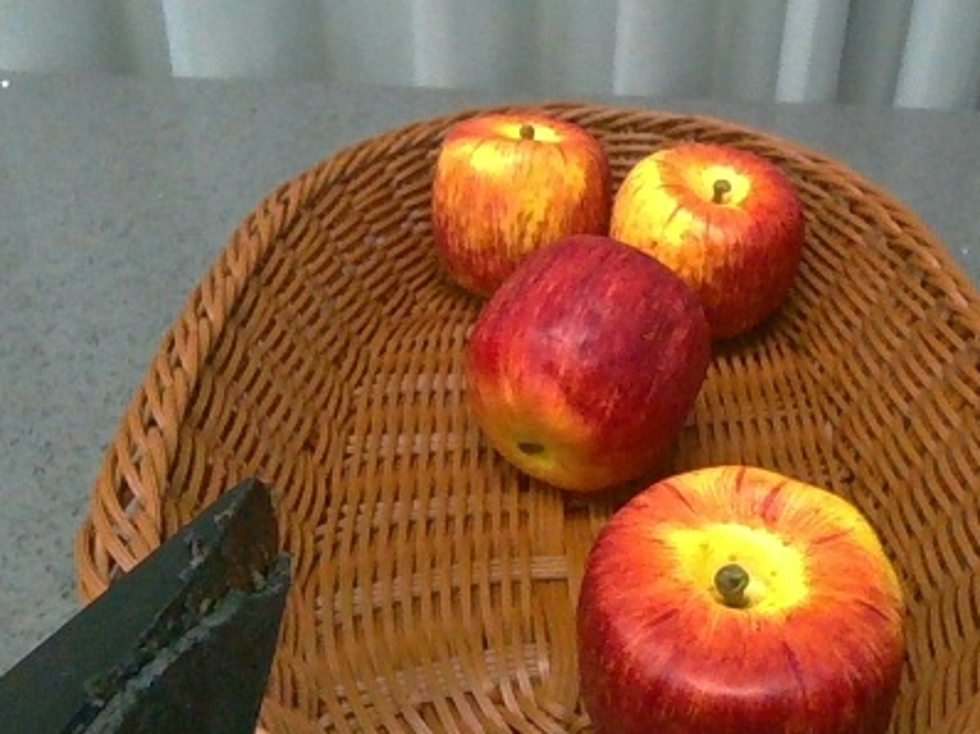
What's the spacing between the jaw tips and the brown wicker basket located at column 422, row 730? 15.8 centimeters.
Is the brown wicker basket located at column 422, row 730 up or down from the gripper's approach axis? Down.
